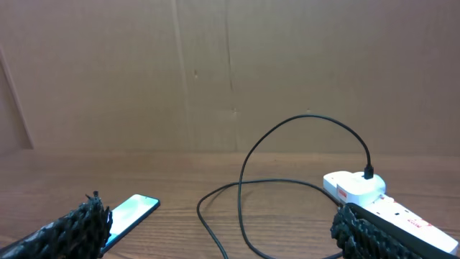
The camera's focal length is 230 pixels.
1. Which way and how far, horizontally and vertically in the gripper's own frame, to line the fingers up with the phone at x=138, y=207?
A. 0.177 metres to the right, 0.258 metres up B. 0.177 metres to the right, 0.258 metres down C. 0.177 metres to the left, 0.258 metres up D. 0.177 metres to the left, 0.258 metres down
D
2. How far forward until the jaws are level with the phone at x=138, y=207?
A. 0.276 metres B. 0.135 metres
A
